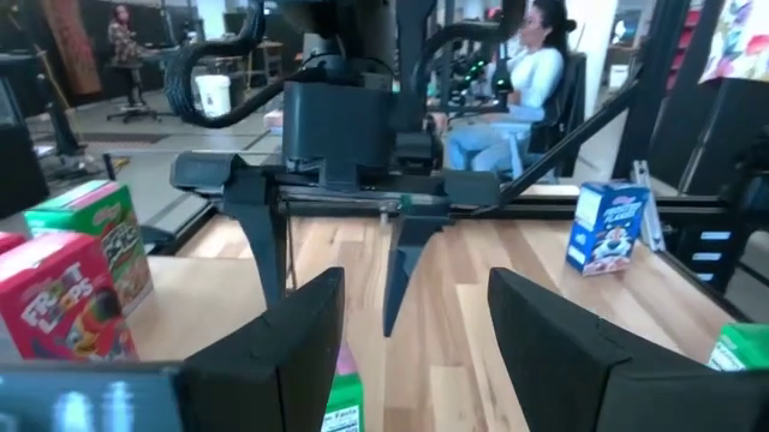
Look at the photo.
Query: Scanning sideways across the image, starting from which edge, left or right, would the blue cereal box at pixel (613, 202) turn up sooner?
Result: Right
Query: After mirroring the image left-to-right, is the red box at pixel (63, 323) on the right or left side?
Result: Right
